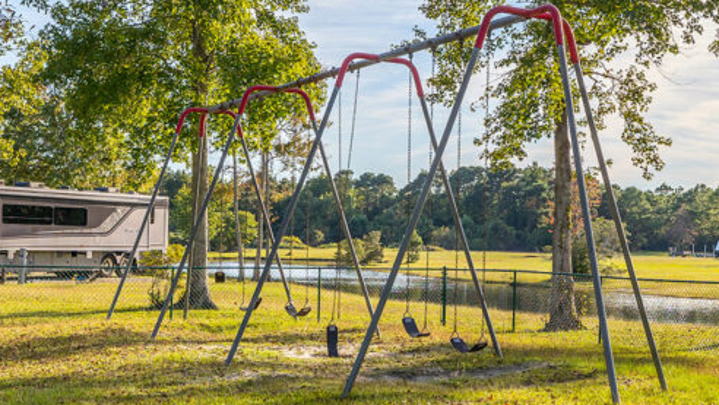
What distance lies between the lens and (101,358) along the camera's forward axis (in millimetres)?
11100

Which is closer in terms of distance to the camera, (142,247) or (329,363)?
(329,363)

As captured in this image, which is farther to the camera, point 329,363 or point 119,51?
point 119,51

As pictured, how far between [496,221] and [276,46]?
159 feet

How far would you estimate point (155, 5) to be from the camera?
634 inches

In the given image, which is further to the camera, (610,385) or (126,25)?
(126,25)

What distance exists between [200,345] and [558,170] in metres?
8.29

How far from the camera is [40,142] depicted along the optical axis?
119ft

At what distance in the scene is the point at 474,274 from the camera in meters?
11.7

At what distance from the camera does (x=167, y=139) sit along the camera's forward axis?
56.2 feet

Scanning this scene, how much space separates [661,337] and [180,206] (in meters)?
35.6

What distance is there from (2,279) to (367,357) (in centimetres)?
1493

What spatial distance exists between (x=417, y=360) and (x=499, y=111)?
20.3 feet

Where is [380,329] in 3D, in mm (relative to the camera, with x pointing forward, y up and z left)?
(15344, -2544, -423)

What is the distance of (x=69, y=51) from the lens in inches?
624

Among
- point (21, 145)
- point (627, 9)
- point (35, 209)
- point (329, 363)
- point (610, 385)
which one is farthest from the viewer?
point (21, 145)

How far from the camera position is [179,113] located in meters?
16.4

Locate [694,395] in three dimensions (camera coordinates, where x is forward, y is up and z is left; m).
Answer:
(9.15, -2.29, -3.98)

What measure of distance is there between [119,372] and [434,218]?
34.5 m

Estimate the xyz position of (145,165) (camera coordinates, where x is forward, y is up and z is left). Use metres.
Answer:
(17.51, 0.82, 4.85)

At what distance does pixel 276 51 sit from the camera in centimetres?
1640

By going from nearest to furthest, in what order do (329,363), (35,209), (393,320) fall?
(329,363)
(393,320)
(35,209)

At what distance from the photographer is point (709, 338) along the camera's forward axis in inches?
603
